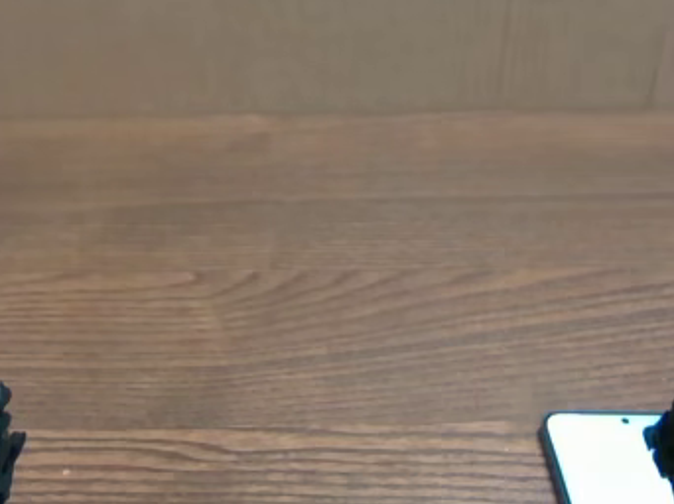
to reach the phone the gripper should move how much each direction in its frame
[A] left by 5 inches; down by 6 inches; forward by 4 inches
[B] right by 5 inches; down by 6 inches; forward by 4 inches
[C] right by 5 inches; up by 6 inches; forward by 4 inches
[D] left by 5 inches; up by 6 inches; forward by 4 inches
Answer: [B] right by 5 inches; down by 6 inches; forward by 4 inches
